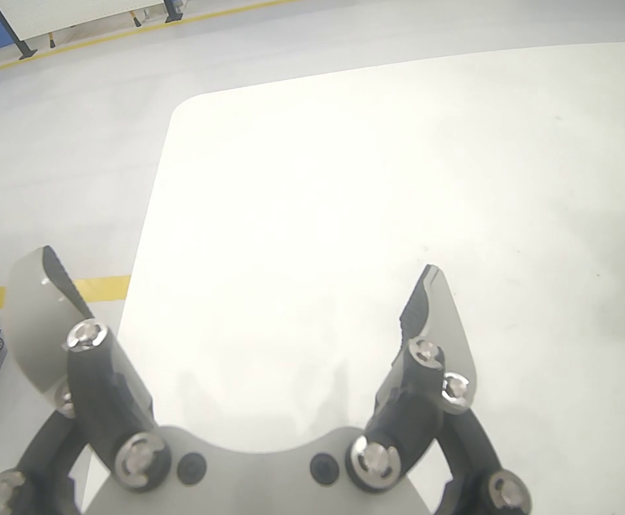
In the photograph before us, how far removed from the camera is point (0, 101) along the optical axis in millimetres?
2089

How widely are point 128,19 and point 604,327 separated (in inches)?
153.59

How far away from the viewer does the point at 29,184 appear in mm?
1498

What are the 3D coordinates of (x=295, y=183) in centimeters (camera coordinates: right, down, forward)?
(-2.0, -8.9, 37.5)

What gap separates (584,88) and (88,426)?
0.640 meters

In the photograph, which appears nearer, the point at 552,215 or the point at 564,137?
the point at 552,215

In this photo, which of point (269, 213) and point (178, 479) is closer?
point (178, 479)

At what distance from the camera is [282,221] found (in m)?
0.343

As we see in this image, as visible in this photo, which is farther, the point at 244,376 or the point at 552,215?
the point at 552,215

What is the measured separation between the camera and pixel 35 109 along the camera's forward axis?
76.43 inches

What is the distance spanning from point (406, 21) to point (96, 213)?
2247 millimetres

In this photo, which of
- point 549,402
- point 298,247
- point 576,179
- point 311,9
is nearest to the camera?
point 549,402

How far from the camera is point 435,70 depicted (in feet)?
1.635

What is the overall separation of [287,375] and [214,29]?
9.615 feet

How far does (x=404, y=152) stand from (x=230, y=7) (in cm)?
310.2

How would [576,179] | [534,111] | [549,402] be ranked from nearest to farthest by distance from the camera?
[549,402], [576,179], [534,111]

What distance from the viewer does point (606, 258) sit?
308mm

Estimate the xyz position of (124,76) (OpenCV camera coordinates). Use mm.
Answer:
(-1370, -1339, 2068)

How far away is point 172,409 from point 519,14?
2.844m

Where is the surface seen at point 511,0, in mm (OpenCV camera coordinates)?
(1359, -1738, 2155)

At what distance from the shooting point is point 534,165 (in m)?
0.376

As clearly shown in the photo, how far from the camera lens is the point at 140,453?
2.08 inches

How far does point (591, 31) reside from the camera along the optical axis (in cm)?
189.7
